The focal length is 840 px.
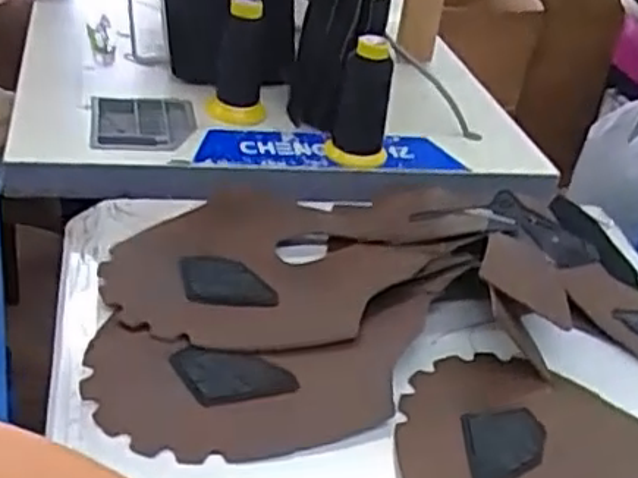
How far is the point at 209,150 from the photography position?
78.4 cm

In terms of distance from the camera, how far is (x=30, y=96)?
106.6cm

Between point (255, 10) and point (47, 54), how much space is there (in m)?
0.36

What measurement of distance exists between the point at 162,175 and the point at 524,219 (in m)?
0.32

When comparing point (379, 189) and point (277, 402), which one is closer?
point (277, 402)

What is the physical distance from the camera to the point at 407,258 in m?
0.67

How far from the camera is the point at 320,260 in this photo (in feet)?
2.20

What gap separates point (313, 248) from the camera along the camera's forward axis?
0.69 m

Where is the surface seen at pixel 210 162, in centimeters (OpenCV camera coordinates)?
(-9.6, -6.9, 76.4)

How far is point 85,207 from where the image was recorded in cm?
74.7

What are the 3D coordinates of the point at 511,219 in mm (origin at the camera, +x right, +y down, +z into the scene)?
(167, -17, 721)

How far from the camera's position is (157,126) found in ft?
2.57

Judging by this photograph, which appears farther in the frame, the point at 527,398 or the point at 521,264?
the point at 521,264

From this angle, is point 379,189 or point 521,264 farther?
point 379,189

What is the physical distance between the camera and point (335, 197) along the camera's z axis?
77.0 centimetres

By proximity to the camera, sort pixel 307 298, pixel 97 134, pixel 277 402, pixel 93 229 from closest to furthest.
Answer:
pixel 277 402, pixel 307 298, pixel 93 229, pixel 97 134

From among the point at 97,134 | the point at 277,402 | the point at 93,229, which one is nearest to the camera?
the point at 277,402

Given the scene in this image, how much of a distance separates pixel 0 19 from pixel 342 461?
0.86 meters

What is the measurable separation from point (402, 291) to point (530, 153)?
281 millimetres

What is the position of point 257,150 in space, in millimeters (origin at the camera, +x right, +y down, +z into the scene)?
(-56, -83, 787)

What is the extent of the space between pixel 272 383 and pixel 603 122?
3.906ft

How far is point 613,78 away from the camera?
74.44 inches

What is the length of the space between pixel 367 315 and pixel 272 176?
20.5 cm
